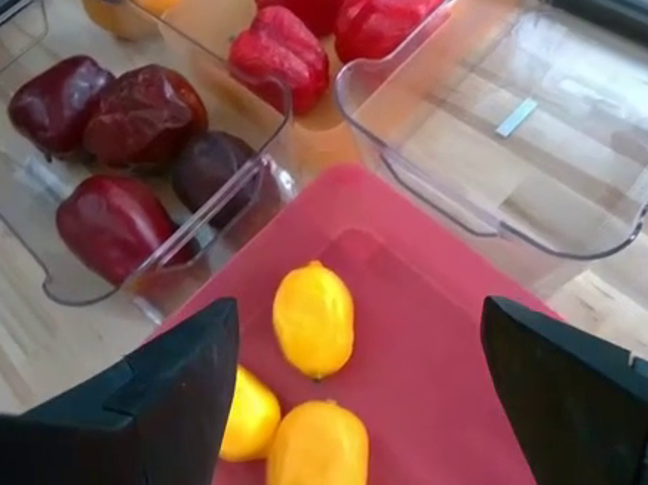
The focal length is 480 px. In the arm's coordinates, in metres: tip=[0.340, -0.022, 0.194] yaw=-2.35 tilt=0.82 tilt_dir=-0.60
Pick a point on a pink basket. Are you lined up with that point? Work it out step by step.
Pink basket: pixel (435, 309)
Going straight down, the gripper lands at: (405, 409)
Error right in the picture ~ 0.023 m
Error up in the picture ~ 0.061 m
Picture right, in the arm's axes = (cos(yaw), sin(yaw)) = (cos(-2.35), sin(-2.35)) = (-0.703, -0.711)
Picture up, in the arm's axes = (-sin(yaw), cos(yaw)) = (0.711, -0.703)
Move = error right * picture right + error up * picture up = 0.023 * (-0.703, -0.711) + 0.061 * (0.711, -0.703) = (0.027, -0.059) m
Target = tip + move = (0.340, -0.022) + (0.027, -0.059) = (0.367, -0.081) m
Distance to move = sqrt(0.027**2 + (-0.059)**2) = 0.065 m
Lined up (within 0.02 m)? 0.065 >= 0.02, so no
